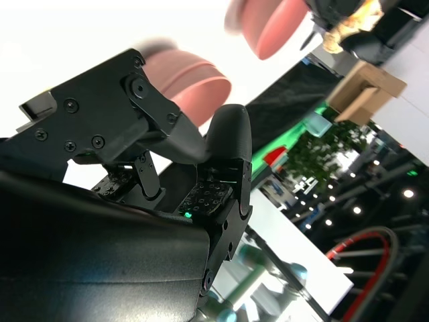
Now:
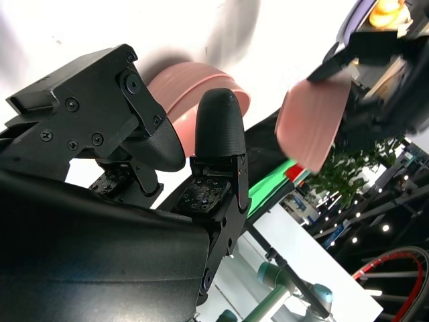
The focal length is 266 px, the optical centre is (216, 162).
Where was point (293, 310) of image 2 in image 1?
[270, 288]
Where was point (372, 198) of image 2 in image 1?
[345, 183]
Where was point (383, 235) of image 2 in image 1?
[354, 217]
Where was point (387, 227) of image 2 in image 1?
[358, 209]
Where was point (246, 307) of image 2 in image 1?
[225, 287]
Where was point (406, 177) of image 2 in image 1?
[376, 162]
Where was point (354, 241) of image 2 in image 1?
[328, 223]
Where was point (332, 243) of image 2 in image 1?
[309, 226]
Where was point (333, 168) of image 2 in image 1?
[309, 153]
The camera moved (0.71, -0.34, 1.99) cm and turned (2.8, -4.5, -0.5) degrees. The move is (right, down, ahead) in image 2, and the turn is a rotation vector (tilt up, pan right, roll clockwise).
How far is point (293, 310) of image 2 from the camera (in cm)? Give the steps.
Same point in image 1: (270, 288)
Lens distortion: small
With the camera's turn undone = (270, 288) rotated by (-2.8, 4.5, 0.5) degrees = (293, 308)
Parallax in y = 308 - 310 = -2 px, too small to triangulate
Depth by eye ≈ 171.9 cm
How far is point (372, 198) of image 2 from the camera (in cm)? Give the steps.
Same point in image 1: (345, 183)
Lens distortion: small
With the camera's turn undone = (345, 183) rotated by (-2.8, 4.5, 0.5) degrees = (372, 199)
Parallax in y = 199 - 198 = 1 px, too small to triangulate
Depth by eye ≈ 463.5 cm
